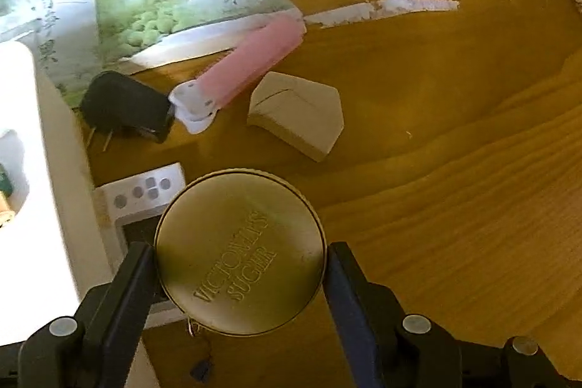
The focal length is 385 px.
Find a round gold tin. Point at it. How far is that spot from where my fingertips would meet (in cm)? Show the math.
Where the fingertips would meet: at (235, 253), depth: about 13.1 cm
Round gold tin: at (242, 234), depth: about 10.9 cm
Forward = object depth - fingertip depth = 10.9 - 13.1 = -2.2 cm
Right of the fingertips: about 0.2 cm
Down from the fingertips: about -1.1 cm
Straight-line distance = sqrt(forward^2 + right^2 + down^2) = sqrt((-2.2)^2 + 0.2^2 + (-1.1)^2) = 2.5 cm
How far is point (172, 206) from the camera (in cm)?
11.3
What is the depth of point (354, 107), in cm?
26.1
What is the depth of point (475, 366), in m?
0.06
